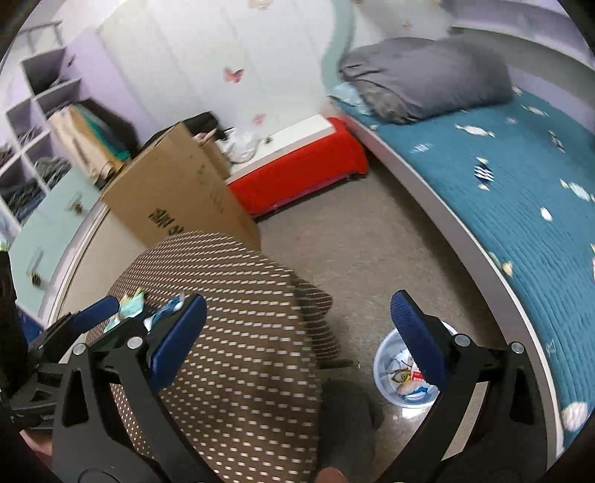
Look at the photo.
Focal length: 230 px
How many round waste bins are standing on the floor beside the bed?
One

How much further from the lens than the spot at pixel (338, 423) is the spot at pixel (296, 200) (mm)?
approximately 1277 mm

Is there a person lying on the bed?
No, there is not.

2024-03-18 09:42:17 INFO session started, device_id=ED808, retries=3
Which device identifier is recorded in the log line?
The recorded device identifier is ED808.

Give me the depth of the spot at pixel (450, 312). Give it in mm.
approximately 704 mm

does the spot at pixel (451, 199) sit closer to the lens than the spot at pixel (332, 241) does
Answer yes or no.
yes

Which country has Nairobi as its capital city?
Kenya

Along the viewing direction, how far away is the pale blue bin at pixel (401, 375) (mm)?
approximately 613 mm

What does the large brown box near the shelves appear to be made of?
The large brown box appears to be made of cardboard.

